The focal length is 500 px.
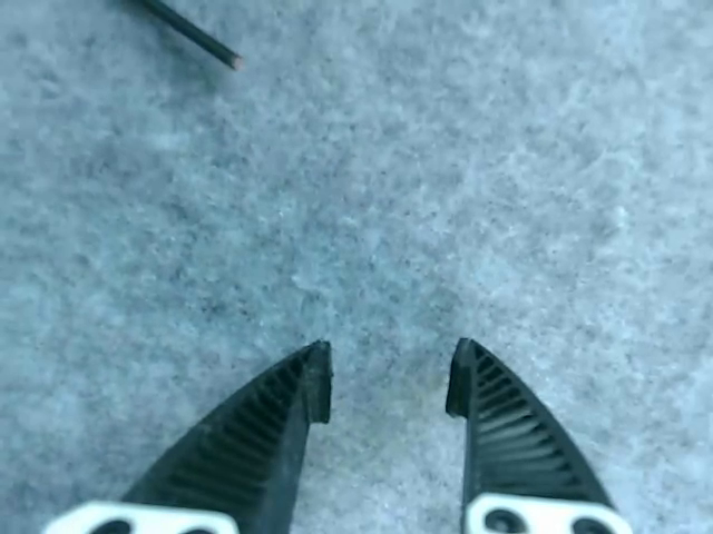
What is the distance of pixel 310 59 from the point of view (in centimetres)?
12.0

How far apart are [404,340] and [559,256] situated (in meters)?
0.045

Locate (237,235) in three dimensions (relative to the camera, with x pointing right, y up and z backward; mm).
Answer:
(-32, 8, -122)

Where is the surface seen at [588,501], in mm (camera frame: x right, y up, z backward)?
(34, -36, -77)

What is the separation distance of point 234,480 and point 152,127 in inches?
3.27

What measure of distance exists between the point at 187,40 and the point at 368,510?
0.124 metres

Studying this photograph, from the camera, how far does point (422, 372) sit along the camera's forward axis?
128 millimetres

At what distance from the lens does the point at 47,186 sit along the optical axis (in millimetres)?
119

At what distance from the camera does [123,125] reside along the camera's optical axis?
0.390 ft

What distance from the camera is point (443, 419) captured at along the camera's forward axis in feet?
0.425

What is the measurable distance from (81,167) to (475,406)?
0.104 m

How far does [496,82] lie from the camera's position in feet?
0.404

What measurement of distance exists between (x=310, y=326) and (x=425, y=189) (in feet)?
0.146

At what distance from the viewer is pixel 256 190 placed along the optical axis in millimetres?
122

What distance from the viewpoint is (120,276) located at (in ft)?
0.397

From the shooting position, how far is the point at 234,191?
0.121 meters

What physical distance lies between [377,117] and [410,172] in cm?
1.6

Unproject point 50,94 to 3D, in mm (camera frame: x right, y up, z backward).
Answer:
(-74, 41, -118)
